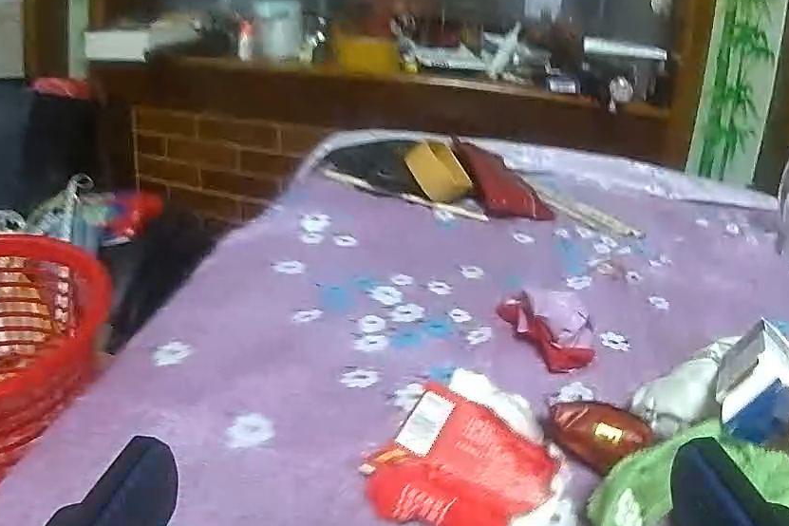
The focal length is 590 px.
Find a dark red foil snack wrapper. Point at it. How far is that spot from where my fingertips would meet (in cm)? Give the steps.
Where the fingertips would meet: pixel (425, 424), depth: about 13.1 cm
Dark red foil snack wrapper: pixel (601, 436), depth: about 27.7 cm
Ahead = object depth - fingertip depth = 27.7 - 13.1 = 14.6 cm
Right of the fingertips: about 8.8 cm
Down from the fingertips: about 4.8 cm
Straight-line distance = sqrt(ahead^2 + right^2 + down^2) = sqrt(14.6^2 + 8.8^2 + 4.8^2) = 17.7 cm
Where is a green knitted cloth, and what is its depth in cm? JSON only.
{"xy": [632, 497], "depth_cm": 23.0}
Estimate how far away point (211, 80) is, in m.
1.053
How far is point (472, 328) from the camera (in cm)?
41.3
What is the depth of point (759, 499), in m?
0.080
